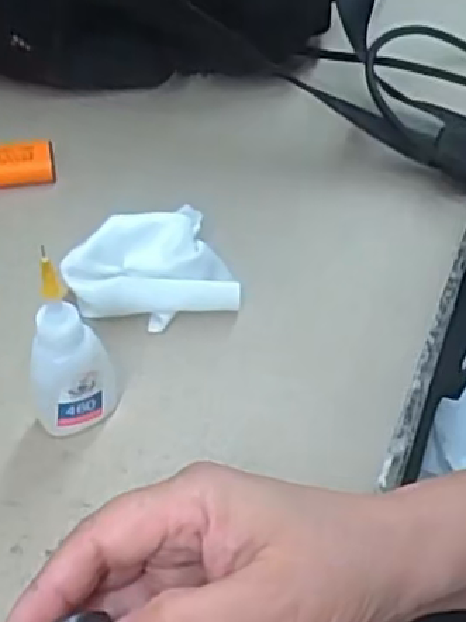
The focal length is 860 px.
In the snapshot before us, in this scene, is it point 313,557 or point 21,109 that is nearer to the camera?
point 313,557

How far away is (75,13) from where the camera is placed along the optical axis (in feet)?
1.566

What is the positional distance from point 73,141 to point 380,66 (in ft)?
0.580

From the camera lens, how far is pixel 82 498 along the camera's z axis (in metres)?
0.334

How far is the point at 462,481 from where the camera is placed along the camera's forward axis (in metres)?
0.300

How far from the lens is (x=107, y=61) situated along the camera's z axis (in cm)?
50.4

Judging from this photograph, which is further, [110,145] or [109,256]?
[110,145]

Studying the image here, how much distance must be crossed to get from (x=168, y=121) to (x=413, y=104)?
13.8 cm

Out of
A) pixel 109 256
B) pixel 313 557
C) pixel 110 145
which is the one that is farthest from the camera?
pixel 110 145

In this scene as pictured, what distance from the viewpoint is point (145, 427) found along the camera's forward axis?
14.08 inches

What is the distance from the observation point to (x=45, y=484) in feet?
1.119

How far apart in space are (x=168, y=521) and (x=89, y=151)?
0.272 meters

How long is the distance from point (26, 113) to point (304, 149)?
15.7 centimetres

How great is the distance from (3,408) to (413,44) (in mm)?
313

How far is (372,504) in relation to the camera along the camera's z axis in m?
0.280

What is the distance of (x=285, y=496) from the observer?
269mm

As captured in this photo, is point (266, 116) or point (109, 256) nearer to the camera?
point (109, 256)

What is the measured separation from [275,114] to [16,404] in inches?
9.12

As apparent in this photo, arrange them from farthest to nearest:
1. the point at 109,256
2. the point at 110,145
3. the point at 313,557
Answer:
the point at 110,145
the point at 109,256
the point at 313,557

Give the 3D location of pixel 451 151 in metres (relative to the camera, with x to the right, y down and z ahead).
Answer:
(0.111, -0.081, 0.450)

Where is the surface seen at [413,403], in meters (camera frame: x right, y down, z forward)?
(0.078, 0.040, 0.372)

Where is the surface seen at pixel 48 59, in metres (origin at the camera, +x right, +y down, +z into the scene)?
(-0.107, -0.144, 0.506)

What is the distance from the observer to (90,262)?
38.3 cm
